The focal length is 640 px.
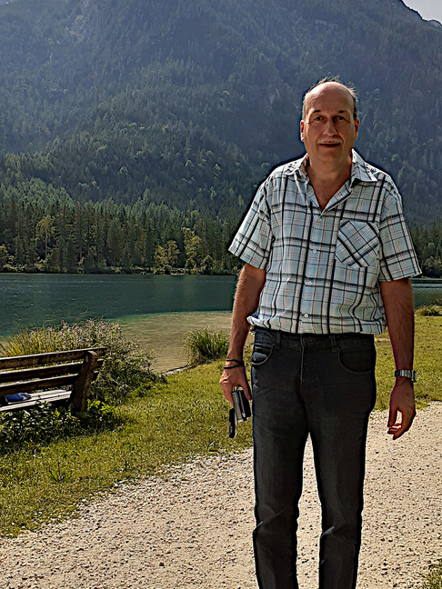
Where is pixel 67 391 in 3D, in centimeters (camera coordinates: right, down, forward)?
(-241, 152, 1006)

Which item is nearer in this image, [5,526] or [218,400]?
[5,526]

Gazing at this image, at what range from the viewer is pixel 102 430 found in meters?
9.16

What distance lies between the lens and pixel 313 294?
323 cm

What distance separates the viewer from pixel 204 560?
5091 millimetres

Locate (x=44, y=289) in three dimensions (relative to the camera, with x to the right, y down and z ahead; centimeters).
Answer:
(-1871, -53, 6730)

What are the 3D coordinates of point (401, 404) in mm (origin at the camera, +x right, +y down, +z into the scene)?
(957, 585, 3448)

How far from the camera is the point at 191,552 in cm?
524

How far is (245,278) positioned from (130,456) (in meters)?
4.85

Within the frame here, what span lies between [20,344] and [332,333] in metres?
12.1

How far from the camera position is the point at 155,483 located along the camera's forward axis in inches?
276

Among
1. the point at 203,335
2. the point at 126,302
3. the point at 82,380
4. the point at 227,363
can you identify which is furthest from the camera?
the point at 126,302

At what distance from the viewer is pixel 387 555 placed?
513 centimetres

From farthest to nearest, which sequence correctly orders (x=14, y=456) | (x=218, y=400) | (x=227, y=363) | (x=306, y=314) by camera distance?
(x=218, y=400), (x=14, y=456), (x=227, y=363), (x=306, y=314)

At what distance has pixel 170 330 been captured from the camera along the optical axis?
32284 millimetres

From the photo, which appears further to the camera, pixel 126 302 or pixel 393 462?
pixel 126 302

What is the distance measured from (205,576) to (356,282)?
2.76 meters

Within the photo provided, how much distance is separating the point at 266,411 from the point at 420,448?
19.1 ft

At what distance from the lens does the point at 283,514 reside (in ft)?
11.5

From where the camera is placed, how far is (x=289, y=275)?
3305 millimetres

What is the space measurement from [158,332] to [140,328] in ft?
6.64

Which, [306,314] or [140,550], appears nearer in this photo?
[306,314]

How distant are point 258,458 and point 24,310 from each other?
4154cm
